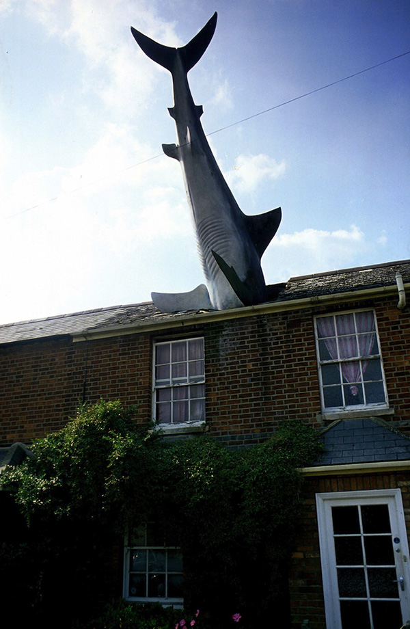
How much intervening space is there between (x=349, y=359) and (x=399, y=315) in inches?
41.4

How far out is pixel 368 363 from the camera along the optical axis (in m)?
9.18

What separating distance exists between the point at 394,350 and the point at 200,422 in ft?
11.0

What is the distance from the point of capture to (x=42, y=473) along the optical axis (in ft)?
28.8

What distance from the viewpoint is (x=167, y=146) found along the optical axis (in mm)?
12125

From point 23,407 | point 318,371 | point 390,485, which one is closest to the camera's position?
point 390,485

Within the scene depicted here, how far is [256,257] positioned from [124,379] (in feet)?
12.0

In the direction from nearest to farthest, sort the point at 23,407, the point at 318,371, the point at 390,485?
the point at 390,485 → the point at 318,371 → the point at 23,407

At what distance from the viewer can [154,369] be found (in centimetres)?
1061

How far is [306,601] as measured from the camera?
7812 millimetres

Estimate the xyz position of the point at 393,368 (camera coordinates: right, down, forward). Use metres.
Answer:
(2.87, 0.83, 8.92)

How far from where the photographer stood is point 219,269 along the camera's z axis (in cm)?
1133

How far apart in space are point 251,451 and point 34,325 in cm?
680

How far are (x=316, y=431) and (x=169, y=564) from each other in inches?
120

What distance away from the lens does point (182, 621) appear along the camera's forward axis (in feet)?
22.4

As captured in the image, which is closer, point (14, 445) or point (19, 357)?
point (14, 445)

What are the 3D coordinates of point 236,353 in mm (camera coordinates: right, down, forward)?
(530, 670, 9984)

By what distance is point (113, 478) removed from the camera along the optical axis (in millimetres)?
8172

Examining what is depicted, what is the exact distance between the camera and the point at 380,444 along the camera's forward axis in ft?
26.8

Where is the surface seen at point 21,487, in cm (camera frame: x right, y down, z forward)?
(-269, 253, 860)

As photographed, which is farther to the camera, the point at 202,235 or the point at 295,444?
the point at 202,235

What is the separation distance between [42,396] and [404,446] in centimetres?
658
